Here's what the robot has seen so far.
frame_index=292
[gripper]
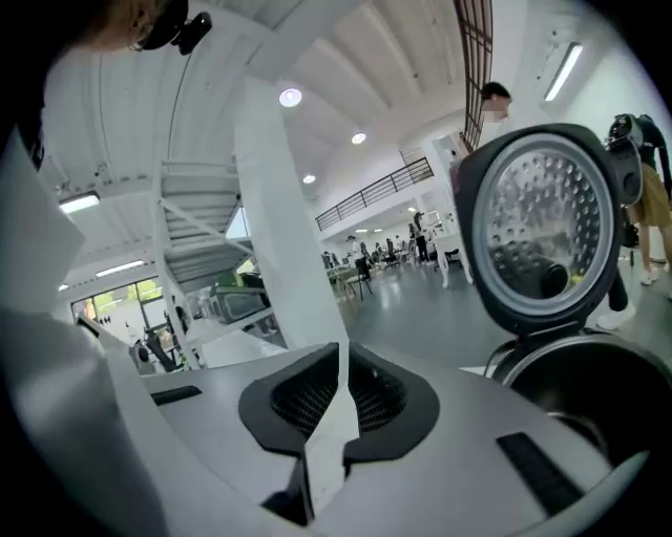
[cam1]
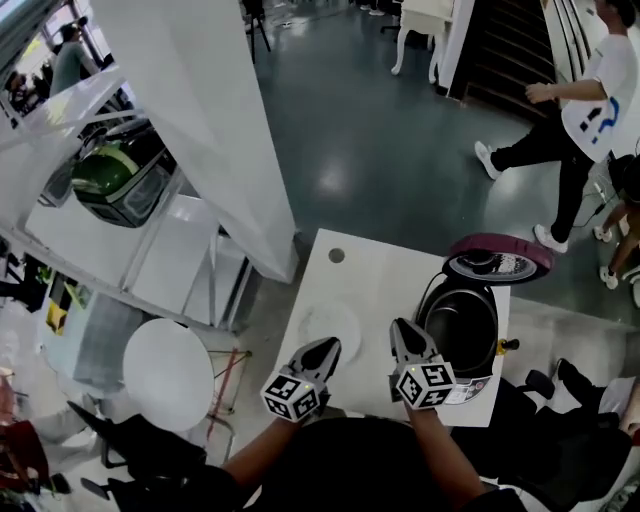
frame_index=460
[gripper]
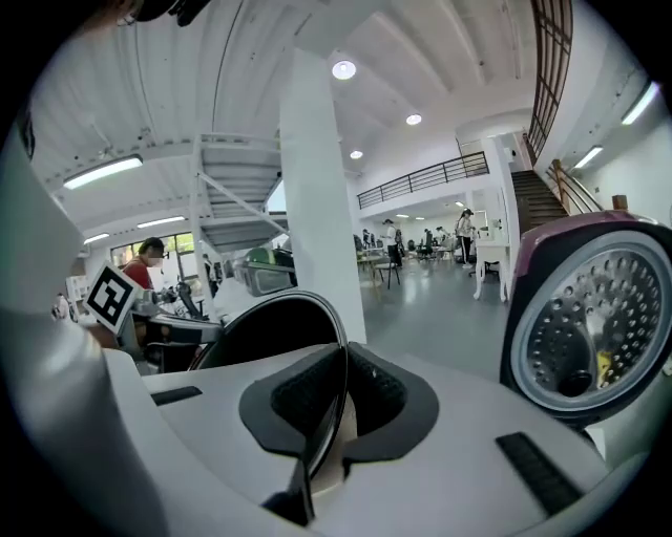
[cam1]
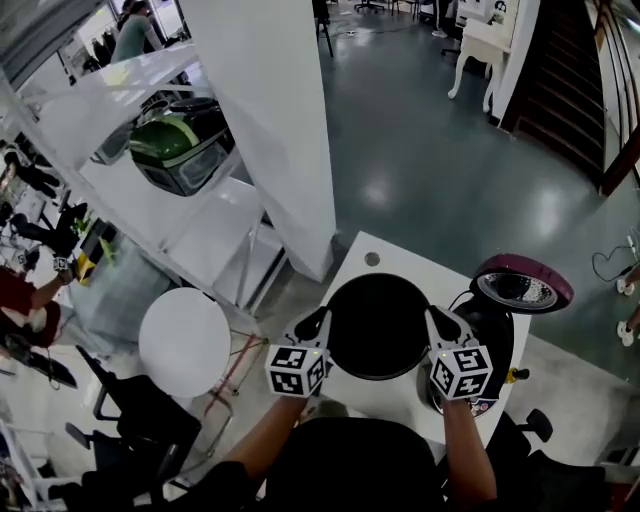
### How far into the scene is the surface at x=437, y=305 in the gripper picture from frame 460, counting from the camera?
Along the camera's viewing axis, the surface at x=437, y=305 in the gripper picture from frame 460 is 2.1 m out.

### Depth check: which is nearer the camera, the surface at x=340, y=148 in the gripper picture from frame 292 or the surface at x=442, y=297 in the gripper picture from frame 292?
Of the surface at x=340, y=148 in the gripper picture from frame 292 and the surface at x=442, y=297 in the gripper picture from frame 292, nearest the camera position is the surface at x=442, y=297 in the gripper picture from frame 292.

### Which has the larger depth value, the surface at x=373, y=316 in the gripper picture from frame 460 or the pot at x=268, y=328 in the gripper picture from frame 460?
Given the surface at x=373, y=316 in the gripper picture from frame 460 and the pot at x=268, y=328 in the gripper picture from frame 460, the farther one from the lens is the surface at x=373, y=316 in the gripper picture from frame 460.

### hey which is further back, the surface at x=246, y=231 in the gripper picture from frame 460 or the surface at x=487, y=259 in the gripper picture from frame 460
Between the surface at x=487, y=259 in the gripper picture from frame 460 and the surface at x=246, y=231 in the gripper picture from frame 460, the one that lies farther from the camera is the surface at x=487, y=259 in the gripper picture from frame 460.

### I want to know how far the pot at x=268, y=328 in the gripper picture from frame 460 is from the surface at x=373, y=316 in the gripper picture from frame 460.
Measured in 3D, the distance from the pot at x=268, y=328 in the gripper picture from frame 460 to the surface at x=373, y=316 in the gripper picture from frame 460 is 2.2 m.

